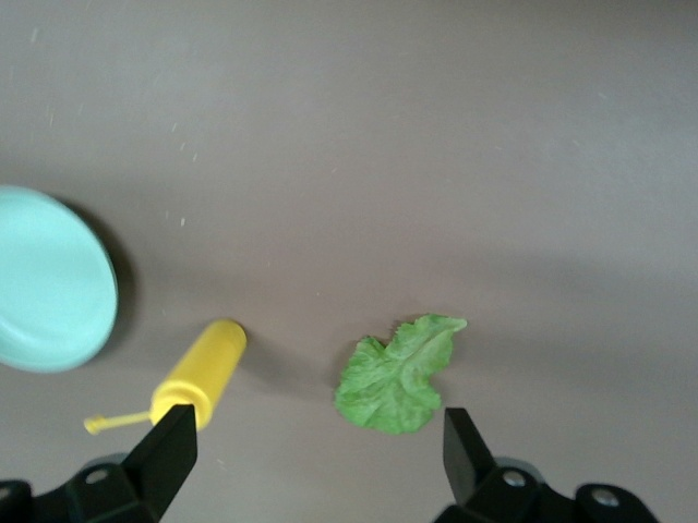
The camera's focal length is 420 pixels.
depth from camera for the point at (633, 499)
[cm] The depth is 9.6 centimeters.
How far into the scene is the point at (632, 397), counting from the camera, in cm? It's about 45.6 centimeters away.
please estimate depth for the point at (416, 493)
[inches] The camera is 19.9 inches from the point at (416, 493).
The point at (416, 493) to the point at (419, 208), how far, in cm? 34.2 centimeters or so.
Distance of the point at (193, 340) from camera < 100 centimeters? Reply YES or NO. YES
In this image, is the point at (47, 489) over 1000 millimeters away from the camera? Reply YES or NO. NO
